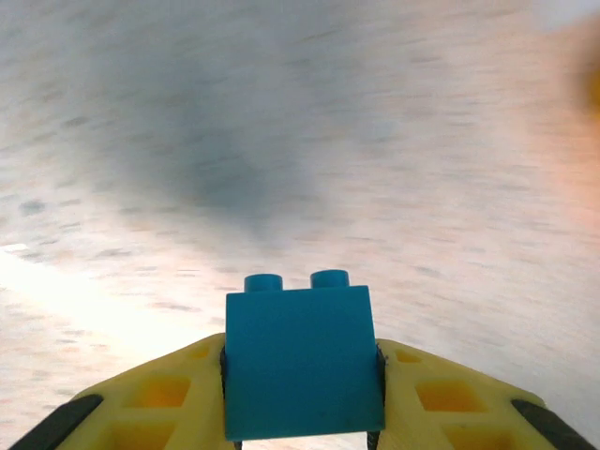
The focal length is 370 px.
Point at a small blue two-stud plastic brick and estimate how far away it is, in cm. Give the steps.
Location: (303, 379)
Edges: (226, 359), (376, 349)
Apparent span = √((376 − 226)² + (359 − 349)²) = 150 px
Actual span ≈ 3.2 cm
Depth = focal length × actual span ÷ apparent span = 370 × 3.2 ÷ 150 = 7.9 cm
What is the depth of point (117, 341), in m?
0.131
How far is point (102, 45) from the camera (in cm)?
10.1
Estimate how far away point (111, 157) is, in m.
0.111
